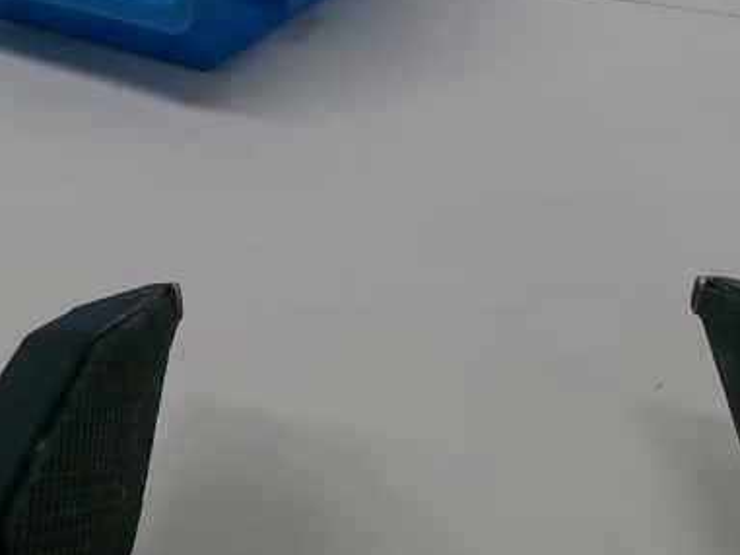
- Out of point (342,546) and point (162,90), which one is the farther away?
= point (162,90)
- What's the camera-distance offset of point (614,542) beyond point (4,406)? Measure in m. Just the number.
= 0.041
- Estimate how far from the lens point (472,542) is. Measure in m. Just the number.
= 0.108
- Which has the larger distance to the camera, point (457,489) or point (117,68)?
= point (117,68)
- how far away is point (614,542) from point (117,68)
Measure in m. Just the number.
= 0.186
